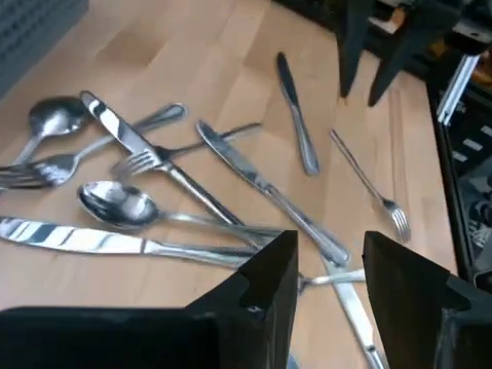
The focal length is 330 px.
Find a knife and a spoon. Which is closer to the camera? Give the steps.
Knife: pixel (332, 248), depth ≈ 33.7 cm
Spoon: pixel (117, 204), depth ≈ 25.9 cm
Compare the depths: 25.9 < 33.7
Closer: spoon
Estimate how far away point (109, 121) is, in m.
0.303
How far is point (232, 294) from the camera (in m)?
0.065
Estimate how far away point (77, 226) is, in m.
0.253
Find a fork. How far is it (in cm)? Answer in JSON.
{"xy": [46, 173], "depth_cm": 26.1}
